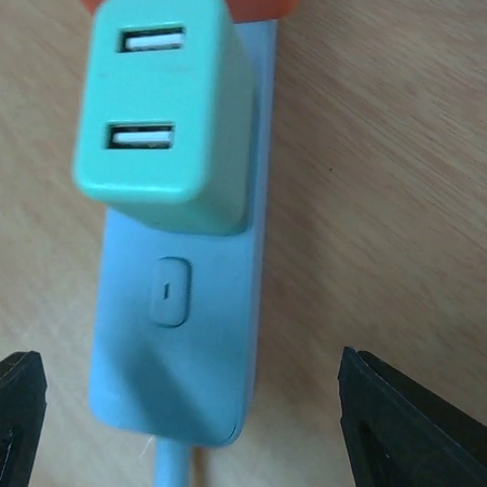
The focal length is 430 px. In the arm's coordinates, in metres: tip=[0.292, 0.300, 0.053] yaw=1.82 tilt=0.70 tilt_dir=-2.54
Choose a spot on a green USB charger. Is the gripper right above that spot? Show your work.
Green USB charger: at (163, 138)
Where the gripper would land: (203, 368)
Gap right in the image ≈ 0.006 m, after correcting for the viewing angle (in raw pixels, the point is left of the landing spot)
Gap up in the image ≈ 0.043 m
Image right, in the arm's axes = (cos(yaw), sin(yaw)) = (cos(1.82), sin(1.82)) = (-0.247, 0.969)
Image up, in the arm's axes = (-sin(yaw), cos(yaw)) = (-0.969, -0.247)
Move = gap right · image right + gap up · image up = 0.006 · (-0.247, 0.969) + 0.043 · (-0.969, -0.247) = (-0.043, -0.005) m
Goal = tip + move = (0.292, 0.300) + (-0.043, -0.005) = (0.249, 0.295) m
Length of the move = √((-0.043)² + (-0.005)²) = 0.043 m
Lined up (within 0.02 m)? 0.043 ≥ 0.02, so no
